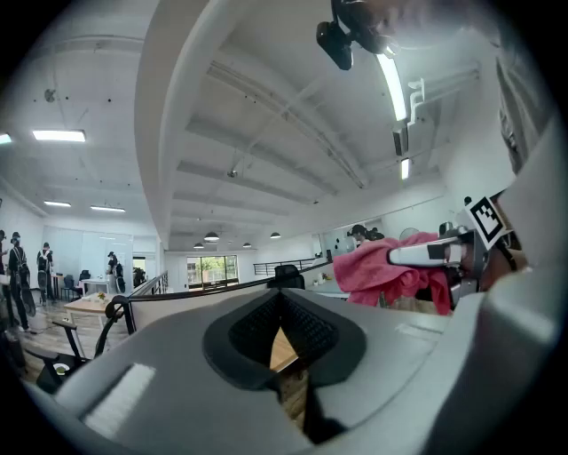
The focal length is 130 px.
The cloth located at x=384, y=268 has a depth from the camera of 0.15 m.
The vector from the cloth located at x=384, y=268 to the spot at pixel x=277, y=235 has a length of 6.33 m.
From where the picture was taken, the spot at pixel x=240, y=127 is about 2.24 m away.
